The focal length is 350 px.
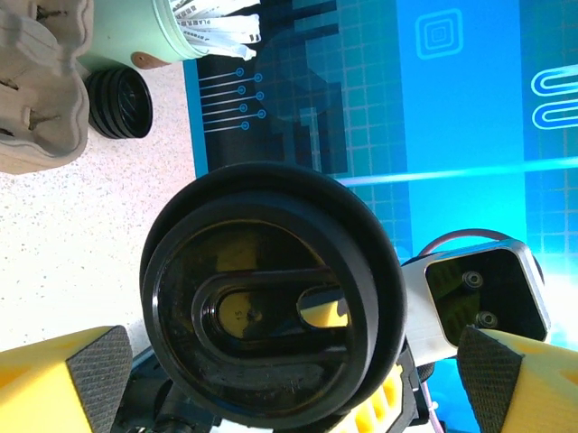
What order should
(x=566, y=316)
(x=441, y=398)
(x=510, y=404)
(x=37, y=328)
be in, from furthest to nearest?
1. (x=441, y=398)
2. (x=566, y=316)
3. (x=37, y=328)
4. (x=510, y=404)

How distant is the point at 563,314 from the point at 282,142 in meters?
0.598

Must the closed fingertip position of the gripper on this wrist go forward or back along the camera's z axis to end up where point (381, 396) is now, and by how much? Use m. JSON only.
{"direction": "forward", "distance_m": 0.046}

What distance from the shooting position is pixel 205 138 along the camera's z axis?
0.767m

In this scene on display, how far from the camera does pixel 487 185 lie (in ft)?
2.026

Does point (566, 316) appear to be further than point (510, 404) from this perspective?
Yes

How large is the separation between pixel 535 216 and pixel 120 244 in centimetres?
67.4

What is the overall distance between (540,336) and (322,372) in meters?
0.103

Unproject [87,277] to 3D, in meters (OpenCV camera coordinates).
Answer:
(-0.257, 0.078, 0.444)

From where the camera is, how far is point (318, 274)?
100 mm

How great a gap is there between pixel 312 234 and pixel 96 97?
44.2cm

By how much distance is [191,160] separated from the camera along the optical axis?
0.695 m

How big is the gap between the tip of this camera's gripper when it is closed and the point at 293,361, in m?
0.013

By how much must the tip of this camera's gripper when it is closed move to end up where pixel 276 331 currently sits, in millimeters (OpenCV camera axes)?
(-5, 2, 17)

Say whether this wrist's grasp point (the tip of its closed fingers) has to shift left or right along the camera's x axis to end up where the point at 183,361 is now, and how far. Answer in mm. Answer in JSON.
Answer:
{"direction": "left", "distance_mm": 34}

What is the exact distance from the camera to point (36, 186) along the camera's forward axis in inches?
15.34

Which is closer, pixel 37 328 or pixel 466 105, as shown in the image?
pixel 37 328

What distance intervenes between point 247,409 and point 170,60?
46.1 centimetres

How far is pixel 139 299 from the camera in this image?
530 mm

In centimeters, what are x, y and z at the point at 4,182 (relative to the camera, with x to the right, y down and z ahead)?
(-29.2, -3.4, 35.8)

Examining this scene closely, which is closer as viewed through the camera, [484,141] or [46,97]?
[46,97]

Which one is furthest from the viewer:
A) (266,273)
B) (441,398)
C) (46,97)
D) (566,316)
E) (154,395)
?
(441,398)

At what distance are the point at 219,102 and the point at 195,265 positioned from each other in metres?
0.707

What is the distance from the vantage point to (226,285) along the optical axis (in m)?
0.101

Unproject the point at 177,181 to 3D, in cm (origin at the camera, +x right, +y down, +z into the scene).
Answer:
(-20.5, -6.3, 64.5)

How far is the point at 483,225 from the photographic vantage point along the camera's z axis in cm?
62.8

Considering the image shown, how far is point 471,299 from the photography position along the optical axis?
0.521ft
